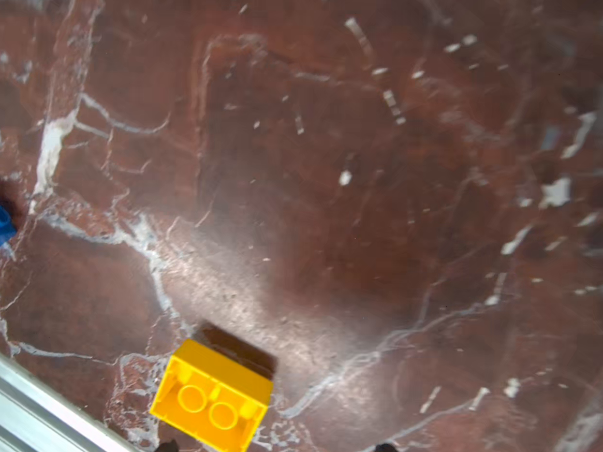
What is the distance between the camera and the yellow lego seen at (213, 397)? Answer in a sentence.
Answer:
The z-distance from the camera to the yellow lego seen at (213, 397) is 14.9 cm.
Tell me the width of the yellow lego seen at (213, 397) in the real world. Answer in a sentence.
Answer:
The real-world width of the yellow lego seen at (213, 397) is close to 4.8 cm.
